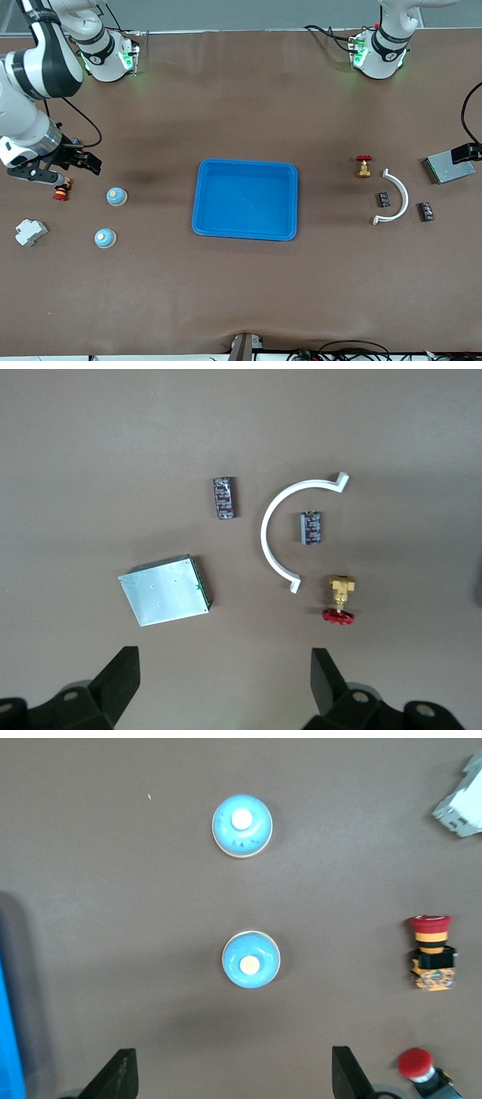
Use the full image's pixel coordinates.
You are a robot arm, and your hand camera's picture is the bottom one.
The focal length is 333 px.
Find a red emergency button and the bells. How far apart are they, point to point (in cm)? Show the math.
Red emergency button: at (431, 953), depth: about 33.9 cm
Bells: at (242, 825), depth: about 31.8 cm
Difference across the image: about 23.0 cm
Depth difference = 33.9 - 31.8 = 2.1 cm
Distance = sqrt(difference across the image^2 + depth difference^2) = sqrt(23.0^2 + 2.1^2) = 23.1 cm
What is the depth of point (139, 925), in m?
0.375
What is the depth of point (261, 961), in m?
0.336
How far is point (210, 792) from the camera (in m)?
0.357
